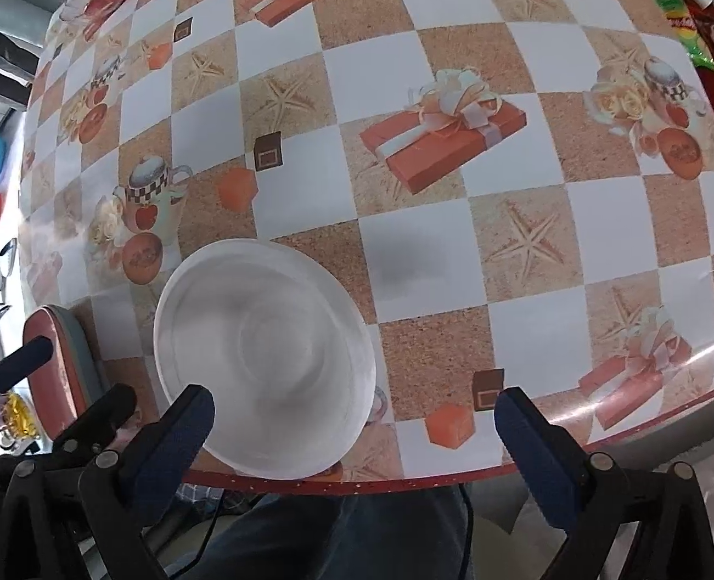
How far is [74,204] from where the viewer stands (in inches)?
9.83

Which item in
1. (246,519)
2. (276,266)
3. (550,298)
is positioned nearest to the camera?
(276,266)

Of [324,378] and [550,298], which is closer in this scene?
[550,298]

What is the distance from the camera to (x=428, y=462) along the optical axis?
20.5 centimetres

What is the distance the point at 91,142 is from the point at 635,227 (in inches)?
18.59

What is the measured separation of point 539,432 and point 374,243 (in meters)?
0.146

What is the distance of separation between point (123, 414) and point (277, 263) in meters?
0.110

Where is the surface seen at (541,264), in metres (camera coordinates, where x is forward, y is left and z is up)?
(0.183, -0.111, 0.016)

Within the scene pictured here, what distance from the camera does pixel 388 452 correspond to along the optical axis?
0.686ft

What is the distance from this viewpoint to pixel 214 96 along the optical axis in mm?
212

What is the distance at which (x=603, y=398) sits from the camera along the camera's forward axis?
0.586ft

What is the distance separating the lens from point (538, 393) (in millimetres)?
188

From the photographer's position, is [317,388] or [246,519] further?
[246,519]

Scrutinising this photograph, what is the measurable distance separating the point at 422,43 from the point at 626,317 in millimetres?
229

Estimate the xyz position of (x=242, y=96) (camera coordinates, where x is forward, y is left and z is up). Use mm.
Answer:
(208, 83, 141)

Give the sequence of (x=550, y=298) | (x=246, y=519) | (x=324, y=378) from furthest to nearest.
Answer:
1. (x=246, y=519)
2. (x=324, y=378)
3. (x=550, y=298)

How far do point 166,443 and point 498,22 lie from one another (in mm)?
293

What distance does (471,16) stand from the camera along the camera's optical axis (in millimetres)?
173

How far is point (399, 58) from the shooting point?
186mm

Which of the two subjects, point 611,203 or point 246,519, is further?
point 246,519

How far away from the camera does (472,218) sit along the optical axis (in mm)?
189

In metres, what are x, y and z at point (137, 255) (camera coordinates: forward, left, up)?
(0.235, 0.180, 0.029)

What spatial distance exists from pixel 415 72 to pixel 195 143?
0.166 metres
